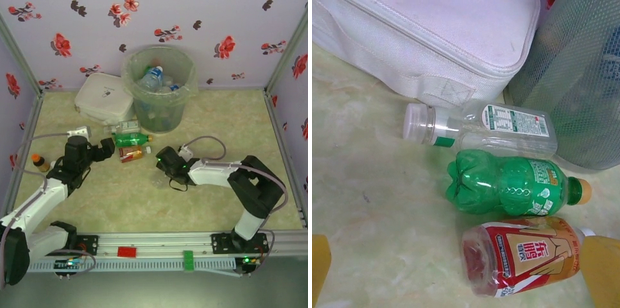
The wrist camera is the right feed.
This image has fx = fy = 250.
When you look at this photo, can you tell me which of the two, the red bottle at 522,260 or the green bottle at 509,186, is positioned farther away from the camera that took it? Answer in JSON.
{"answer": "green bottle"}
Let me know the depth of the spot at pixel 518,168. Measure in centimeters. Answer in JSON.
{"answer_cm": 24.1}
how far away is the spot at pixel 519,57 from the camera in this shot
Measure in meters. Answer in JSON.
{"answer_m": 0.268}
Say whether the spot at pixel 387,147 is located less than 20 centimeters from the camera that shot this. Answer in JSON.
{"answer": false}
